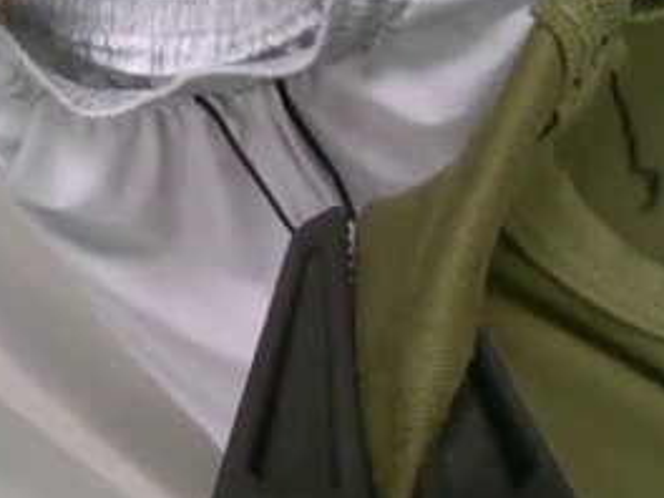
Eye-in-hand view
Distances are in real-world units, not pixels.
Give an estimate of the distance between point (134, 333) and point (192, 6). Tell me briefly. About 25.1 cm apart.
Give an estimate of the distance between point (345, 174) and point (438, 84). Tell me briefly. About 8.4 cm apart.
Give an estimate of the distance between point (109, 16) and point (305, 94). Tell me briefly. About 12.4 cm apart.
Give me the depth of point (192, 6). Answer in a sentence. I'd say 44.2 cm.
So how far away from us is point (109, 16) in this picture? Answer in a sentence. It's about 44.4 cm away.
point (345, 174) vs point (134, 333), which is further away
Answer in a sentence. The farther one is point (134, 333).
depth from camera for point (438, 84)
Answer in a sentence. Its depth is about 39.6 cm.
